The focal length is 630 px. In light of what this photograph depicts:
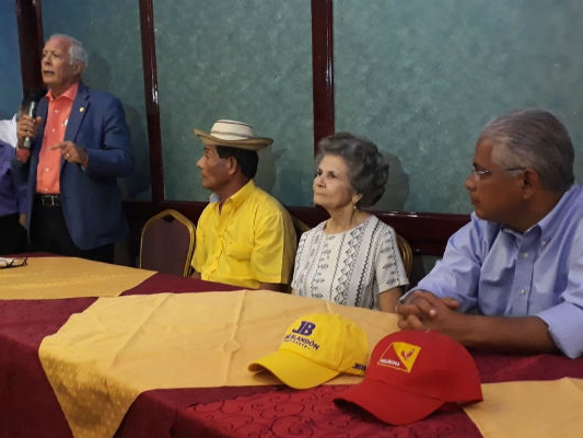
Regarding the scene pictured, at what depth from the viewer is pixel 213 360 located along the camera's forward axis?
132 centimetres

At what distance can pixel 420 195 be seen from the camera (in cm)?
279

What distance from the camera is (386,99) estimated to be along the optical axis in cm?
285

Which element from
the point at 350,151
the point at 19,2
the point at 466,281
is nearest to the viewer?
the point at 466,281

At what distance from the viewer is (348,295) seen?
2298 mm

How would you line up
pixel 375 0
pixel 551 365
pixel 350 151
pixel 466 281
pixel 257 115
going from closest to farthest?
pixel 551 365
pixel 466 281
pixel 350 151
pixel 375 0
pixel 257 115

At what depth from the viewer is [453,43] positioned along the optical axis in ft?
8.61

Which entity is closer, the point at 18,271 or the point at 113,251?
the point at 18,271

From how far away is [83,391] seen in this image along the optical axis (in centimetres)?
131

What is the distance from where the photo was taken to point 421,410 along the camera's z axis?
100 cm

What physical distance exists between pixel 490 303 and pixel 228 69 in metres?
2.26

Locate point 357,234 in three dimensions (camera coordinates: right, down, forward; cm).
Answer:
(24, 6, 234)

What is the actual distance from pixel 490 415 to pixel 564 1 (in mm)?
1856

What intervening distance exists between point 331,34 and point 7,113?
9.31ft

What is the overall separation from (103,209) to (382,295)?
183 centimetres

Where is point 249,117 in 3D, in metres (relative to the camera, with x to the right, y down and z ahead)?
(-0.23, -0.55, 3.42)

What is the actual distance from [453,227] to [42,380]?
1.78 metres

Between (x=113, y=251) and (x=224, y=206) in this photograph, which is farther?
(x=113, y=251)

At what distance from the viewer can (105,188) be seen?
11.4ft

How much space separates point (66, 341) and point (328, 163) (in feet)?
4.09

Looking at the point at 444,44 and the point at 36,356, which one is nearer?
the point at 36,356

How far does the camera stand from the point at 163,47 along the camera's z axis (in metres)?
3.78

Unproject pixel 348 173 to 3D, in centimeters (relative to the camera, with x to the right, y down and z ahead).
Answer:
(21, -17, 239)
